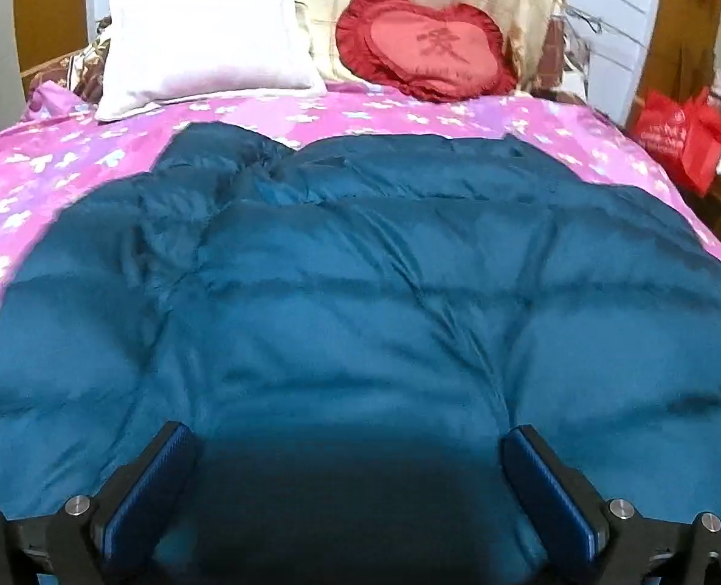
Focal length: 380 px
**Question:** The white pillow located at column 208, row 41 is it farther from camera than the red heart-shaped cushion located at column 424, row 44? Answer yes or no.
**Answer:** no

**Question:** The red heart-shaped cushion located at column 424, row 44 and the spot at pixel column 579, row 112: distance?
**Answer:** Around 40.2 centimeters.

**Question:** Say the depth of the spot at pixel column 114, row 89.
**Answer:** That's 50.4 centimeters.

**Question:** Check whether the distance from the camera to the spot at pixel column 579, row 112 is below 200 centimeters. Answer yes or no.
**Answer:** yes

